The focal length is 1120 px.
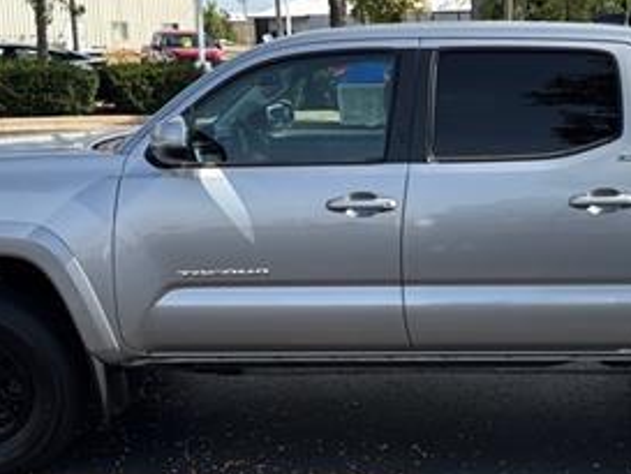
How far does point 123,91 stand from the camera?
22251 millimetres

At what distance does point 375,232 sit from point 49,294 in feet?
4.73

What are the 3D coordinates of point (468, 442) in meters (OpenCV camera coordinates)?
(0.69, 0.93, 5.03)

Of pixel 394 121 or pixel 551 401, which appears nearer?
pixel 394 121

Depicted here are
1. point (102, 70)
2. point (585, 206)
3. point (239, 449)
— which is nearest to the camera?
point (585, 206)

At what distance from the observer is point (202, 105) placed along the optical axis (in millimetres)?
4656

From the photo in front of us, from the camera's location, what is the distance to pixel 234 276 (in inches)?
179

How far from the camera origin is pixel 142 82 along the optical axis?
72.9 feet

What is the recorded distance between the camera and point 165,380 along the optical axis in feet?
20.2

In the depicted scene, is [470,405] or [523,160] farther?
[470,405]

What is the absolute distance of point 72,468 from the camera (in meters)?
5.02

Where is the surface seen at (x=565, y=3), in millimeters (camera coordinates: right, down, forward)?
(8620, -8081, 38370)

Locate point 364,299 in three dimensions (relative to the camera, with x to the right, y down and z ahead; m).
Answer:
(0.20, 0.25, 4.49)

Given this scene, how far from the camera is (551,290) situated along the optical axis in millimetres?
4385

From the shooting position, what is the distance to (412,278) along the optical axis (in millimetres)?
4460

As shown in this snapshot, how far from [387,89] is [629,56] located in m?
0.99

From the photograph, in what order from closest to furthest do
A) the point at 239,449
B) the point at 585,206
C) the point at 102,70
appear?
the point at 585,206, the point at 239,449, the point at 102,70

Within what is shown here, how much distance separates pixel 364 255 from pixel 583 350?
3.17ft

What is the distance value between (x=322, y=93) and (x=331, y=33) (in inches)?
10.9

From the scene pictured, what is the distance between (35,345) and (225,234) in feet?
3.04

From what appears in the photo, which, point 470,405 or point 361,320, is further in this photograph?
point 470,405

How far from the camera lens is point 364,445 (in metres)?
5.07

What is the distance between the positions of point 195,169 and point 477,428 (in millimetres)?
1810
